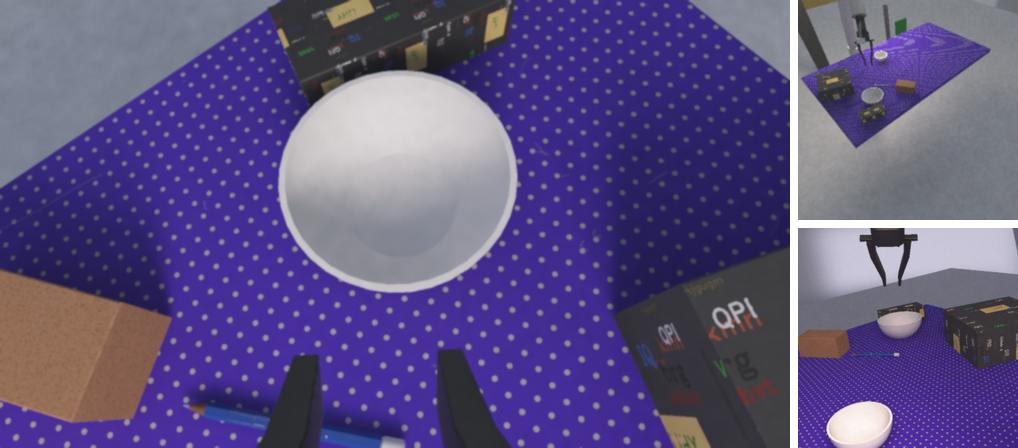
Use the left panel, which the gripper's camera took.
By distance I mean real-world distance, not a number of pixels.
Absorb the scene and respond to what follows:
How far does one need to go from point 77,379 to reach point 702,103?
35.2 cm

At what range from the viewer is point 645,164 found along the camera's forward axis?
29.6cm

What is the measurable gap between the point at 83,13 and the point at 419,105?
166.2cm

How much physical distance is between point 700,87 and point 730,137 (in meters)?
0.03

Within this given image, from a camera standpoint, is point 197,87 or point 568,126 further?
point 197,87

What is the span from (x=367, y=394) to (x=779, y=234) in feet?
0.76

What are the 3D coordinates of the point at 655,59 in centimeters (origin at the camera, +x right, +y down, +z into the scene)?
(15.6, -9.8, 31.6)

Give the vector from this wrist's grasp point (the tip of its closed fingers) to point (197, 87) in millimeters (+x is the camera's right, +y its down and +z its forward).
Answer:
(-121, -121, 216)

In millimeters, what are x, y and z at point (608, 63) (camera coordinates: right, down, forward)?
(129, -97, 317)

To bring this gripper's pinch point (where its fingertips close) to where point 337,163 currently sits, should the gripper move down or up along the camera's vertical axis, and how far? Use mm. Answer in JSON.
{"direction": "up", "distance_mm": 68}

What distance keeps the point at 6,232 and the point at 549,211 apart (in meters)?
0.31

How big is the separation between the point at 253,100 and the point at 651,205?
240mm

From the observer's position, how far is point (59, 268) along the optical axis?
29.9 cm

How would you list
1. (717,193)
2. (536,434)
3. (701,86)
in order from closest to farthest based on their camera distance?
(536,434), (717,193), (701,86)

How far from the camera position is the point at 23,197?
12.41 inches

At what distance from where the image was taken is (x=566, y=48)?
1.058 ft

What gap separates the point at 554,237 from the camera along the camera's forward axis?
0.29 meters

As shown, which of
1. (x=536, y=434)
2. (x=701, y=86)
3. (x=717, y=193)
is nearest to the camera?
(x=536, y=434)

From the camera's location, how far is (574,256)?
282 mm

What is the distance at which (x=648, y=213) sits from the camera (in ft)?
0.94

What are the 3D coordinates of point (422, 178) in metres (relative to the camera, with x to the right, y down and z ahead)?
(0.016, -0.026, 0.298)

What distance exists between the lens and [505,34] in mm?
316

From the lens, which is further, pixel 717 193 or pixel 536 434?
pixel 717 193

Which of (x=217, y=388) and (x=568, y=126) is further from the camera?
(x=568, y=126)

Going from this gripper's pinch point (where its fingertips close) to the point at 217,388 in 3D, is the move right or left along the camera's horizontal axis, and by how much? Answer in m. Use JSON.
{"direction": "left", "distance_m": 0.088}

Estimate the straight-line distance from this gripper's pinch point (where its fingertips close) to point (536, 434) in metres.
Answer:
0.17

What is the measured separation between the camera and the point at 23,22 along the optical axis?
155.5cm
